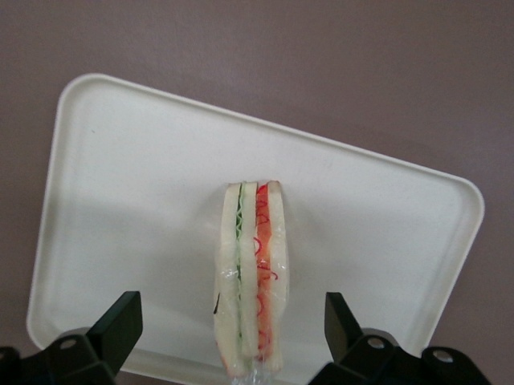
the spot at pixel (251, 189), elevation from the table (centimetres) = 1.7
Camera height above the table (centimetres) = 27.8
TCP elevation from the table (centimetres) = 12.8
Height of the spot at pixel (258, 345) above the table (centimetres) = 8.5
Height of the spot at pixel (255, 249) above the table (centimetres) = 6.1
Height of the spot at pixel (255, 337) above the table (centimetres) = 8.5
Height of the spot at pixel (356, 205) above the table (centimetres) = 0.0
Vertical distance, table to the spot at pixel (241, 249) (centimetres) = 6.1
